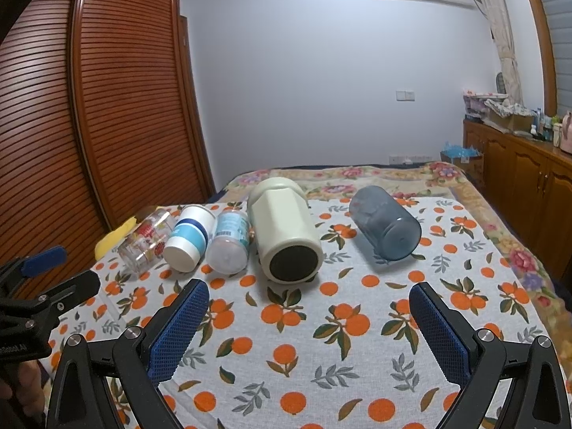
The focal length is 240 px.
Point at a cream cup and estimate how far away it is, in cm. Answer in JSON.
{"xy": [283, 232], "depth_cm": 25.4}
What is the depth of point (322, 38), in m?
1.72
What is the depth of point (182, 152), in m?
1.19
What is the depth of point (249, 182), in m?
1.38
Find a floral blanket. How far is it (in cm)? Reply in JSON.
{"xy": [355, 175], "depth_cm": 136.1}
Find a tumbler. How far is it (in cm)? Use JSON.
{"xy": [384, 222], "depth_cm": 28.0}
